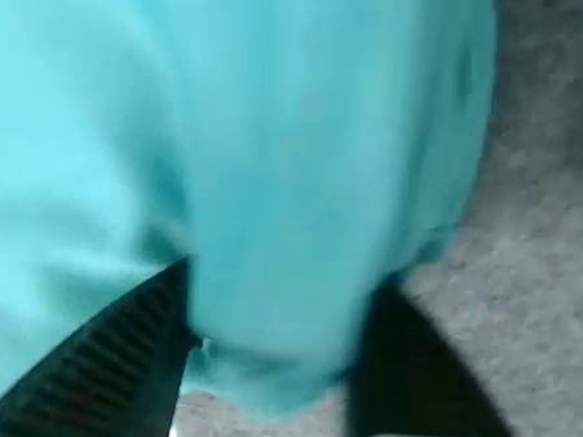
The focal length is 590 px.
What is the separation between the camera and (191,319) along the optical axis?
12.4 cm

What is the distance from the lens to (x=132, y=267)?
0.424 ft

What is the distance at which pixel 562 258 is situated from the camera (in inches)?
4.99

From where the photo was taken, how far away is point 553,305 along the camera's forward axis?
0.135 m

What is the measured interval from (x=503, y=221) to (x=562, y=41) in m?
0.037

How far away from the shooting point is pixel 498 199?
4.61 inches

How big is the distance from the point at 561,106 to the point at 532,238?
0.029m

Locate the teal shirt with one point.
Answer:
[104, 81]

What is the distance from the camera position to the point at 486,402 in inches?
3.58

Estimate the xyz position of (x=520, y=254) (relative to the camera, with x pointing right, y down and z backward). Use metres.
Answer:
(0.047, 0.007, -0.126)

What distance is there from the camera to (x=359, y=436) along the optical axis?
0.084 metres

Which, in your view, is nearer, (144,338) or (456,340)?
(144,338)

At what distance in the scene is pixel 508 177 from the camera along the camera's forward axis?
114 millimetres

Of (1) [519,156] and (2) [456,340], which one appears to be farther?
(2) [456,340]

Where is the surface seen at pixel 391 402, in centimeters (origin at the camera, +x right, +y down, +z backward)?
(1.5, 2.7, -9.1)

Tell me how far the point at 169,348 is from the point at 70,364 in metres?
0.018

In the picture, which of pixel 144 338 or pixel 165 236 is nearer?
pixel 144 338

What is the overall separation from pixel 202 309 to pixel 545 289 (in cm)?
7.3
